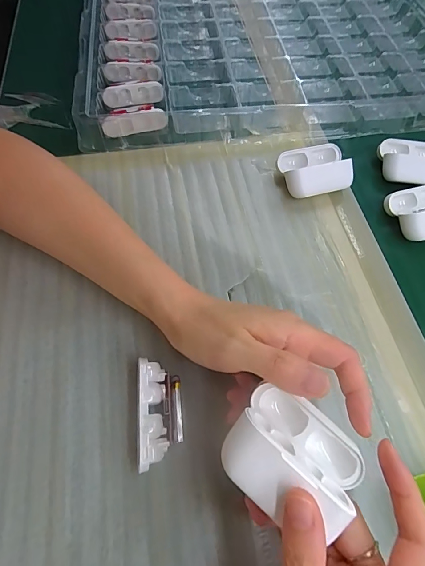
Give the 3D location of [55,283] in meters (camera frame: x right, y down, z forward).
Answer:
(-0.121, -0.002, 0.287)

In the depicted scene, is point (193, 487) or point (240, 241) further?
point (240, 241)

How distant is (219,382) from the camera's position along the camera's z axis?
0.257 meters

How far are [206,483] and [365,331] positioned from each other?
0.495 ft

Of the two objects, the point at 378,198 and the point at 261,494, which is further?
the point at 378,198

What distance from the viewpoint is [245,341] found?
193 mm

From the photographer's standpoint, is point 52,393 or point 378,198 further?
point 378,198

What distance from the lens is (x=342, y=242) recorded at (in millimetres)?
305

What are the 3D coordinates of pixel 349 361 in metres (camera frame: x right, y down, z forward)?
(0.076, 0.041, 0.198)

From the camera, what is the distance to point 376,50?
0.421 metres

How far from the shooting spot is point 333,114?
0.362 metres

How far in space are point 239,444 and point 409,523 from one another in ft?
0.274

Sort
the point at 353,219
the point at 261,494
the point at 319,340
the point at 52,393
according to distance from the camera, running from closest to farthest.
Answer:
1. the point at 261,494
2. the point at 319,340
3. the point at 52,393
4. the point at 353,219

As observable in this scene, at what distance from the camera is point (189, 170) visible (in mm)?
336

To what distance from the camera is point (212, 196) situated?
0.322 metres

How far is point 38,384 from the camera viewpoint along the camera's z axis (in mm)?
258

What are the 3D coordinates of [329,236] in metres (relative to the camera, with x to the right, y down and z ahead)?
(0.105, -0.043, 0.306)

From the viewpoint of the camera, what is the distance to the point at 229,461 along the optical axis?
18.0 cm

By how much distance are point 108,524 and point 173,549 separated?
0.039 meters

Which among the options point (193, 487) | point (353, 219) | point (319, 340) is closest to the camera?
point (319, 340)

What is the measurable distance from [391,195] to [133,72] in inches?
12.02

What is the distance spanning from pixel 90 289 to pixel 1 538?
14.6 centimetres
